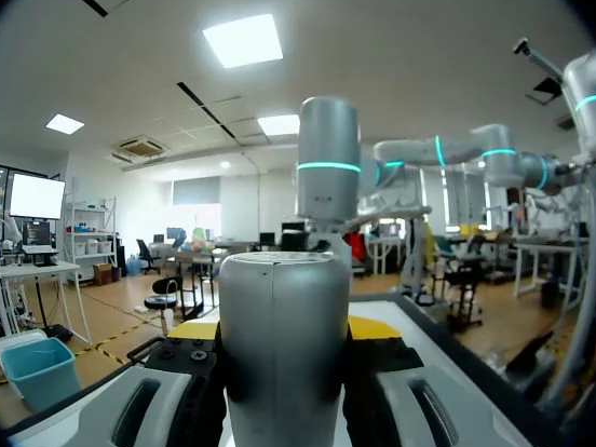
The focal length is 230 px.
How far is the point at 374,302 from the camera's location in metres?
0.74

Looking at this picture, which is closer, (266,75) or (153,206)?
(266,75)

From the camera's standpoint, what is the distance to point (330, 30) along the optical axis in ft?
4.60

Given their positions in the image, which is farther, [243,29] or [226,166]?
[226,166]

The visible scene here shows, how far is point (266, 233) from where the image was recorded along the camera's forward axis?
15.497 feet

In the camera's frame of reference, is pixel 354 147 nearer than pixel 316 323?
No

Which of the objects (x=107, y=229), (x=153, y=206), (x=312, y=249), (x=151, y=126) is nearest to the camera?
(x=312, y=249)

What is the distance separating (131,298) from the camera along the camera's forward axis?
8.559 feet

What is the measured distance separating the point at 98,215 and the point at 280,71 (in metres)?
4.50

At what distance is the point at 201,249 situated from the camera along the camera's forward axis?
2279mm

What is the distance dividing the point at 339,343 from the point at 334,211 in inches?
9.69

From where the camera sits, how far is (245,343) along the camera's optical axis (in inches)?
2.80

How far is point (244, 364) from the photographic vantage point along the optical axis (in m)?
0.07

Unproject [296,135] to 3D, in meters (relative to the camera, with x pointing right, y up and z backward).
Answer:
(-0.020, 1.553, -3.837)

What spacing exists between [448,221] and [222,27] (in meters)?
5.00

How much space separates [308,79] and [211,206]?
3.75 m

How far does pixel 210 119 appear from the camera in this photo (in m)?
2.89

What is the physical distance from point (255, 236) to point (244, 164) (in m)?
1.60

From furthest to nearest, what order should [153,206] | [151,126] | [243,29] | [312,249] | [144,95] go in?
1. [153,206]
2. [151,126]
3. [144,95]
4. [243,29]
5. [312,249]

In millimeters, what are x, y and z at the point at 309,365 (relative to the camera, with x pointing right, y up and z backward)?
(4, -50, -69)

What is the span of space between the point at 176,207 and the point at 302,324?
5.85 meters

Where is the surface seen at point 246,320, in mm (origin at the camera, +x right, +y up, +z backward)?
(-17, -33, -71)

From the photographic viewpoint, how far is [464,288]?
177.5 centimetres
